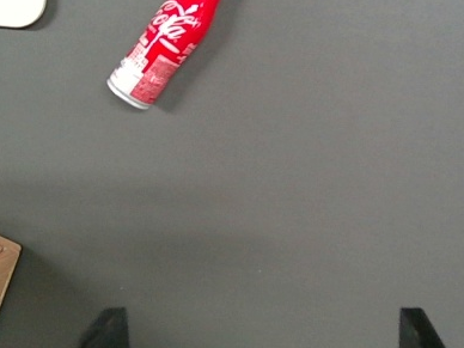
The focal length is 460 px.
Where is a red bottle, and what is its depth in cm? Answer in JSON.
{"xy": [177, 29], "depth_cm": 46.7}
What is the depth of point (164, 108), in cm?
53.6
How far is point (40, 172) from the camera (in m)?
0.551
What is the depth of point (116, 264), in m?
0.576
